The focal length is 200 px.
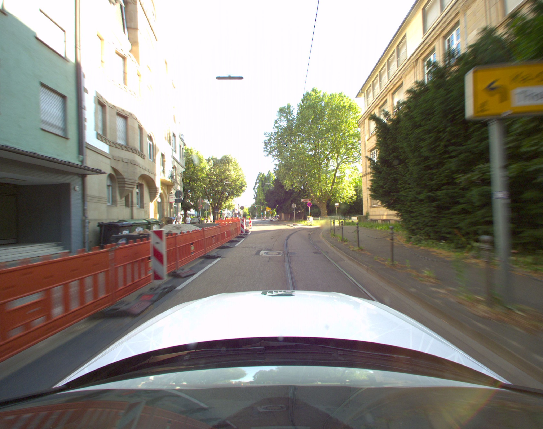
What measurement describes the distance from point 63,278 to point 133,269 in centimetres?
127

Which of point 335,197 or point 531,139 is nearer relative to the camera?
point 531,139

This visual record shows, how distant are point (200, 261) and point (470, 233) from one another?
8677 millimetres

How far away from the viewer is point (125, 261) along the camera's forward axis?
366cm

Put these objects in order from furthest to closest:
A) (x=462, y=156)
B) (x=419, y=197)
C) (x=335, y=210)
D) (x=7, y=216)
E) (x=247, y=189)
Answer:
(x=247, y=189) → (x=335, y=210) → (x=7, y=216) → (x=419, y=197) → (x=462, y=156)

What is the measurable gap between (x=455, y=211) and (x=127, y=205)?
1724cm

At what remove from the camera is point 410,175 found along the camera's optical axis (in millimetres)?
7982

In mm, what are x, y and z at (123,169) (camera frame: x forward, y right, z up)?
(12441, -9320, 2673)

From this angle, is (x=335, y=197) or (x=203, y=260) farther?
(x=335, y=197)

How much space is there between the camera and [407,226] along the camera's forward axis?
28.5 feet

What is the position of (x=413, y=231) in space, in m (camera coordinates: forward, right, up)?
(8.45, 5.75, -0.75)

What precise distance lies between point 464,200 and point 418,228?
273cm

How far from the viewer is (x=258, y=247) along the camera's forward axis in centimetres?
984

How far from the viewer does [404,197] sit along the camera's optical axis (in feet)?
26.8

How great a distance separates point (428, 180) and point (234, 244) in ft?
29.4

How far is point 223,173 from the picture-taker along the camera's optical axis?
4981cm

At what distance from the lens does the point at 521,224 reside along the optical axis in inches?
189

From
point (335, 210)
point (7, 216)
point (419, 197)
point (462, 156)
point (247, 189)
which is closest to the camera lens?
point (462, 156)

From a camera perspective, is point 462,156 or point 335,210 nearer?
point 462,156

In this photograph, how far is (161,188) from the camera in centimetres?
1985

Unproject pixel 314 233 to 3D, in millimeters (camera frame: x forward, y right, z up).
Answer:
(16738, 3205, -1616)

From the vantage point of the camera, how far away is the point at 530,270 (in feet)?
14.0

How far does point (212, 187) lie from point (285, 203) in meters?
16.6
